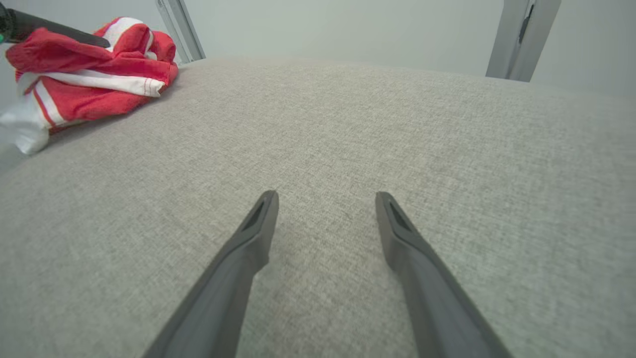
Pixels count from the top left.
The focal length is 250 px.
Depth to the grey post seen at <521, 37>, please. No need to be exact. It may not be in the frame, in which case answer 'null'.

0.40 metres

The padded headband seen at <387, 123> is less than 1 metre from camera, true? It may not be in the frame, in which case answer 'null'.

null

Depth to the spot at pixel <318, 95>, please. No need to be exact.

0.21 metres

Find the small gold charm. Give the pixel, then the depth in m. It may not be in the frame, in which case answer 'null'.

null

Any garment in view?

Yes

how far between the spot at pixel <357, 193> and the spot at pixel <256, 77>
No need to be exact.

0.21 metres

